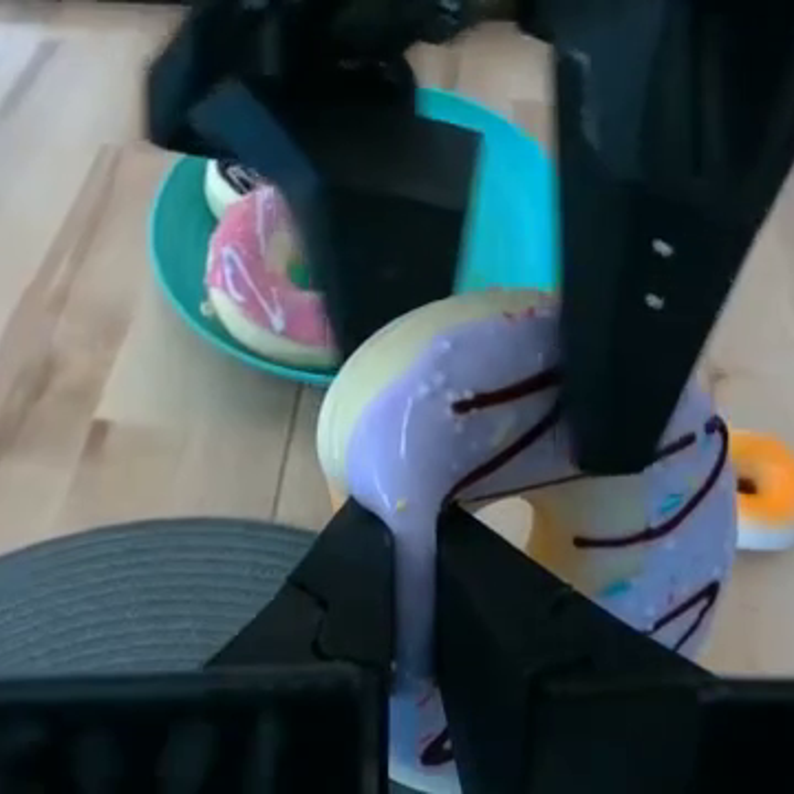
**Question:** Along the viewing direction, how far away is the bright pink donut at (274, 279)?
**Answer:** 29.2 centimetres

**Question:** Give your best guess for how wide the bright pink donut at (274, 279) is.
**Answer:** 3.7 centimetres

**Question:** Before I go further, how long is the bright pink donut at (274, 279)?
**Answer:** 7.2 centimetres

